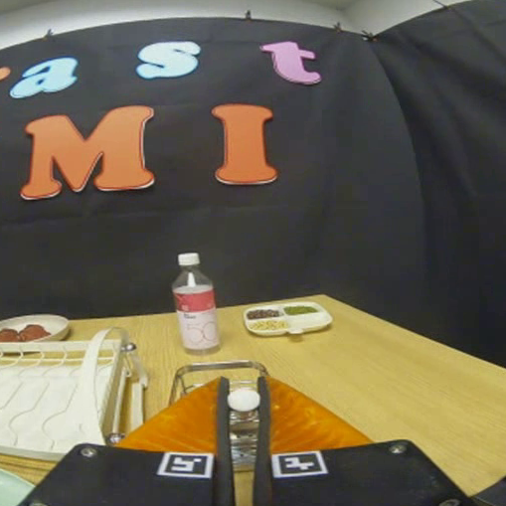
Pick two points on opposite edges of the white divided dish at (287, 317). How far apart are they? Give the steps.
Physical size ~ 16.0 cm
Opposite edges: (245, 321), (331, 316)
Size in the image = sqrt((331 - 245)**2 + (321 - 316)**2) = 86 px
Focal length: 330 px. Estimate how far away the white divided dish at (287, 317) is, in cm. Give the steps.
Distance = focal length * physical size / size in the image = 330 * 16.0 / 86 = 61.4 cm
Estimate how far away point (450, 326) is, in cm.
77.4
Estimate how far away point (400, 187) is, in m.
0.79
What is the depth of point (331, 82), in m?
0.74
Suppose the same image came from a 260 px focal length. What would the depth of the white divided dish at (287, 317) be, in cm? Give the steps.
Distance = focal length * physical size / size in the image = 260 * 16.0 / 86 = 48.4 cm
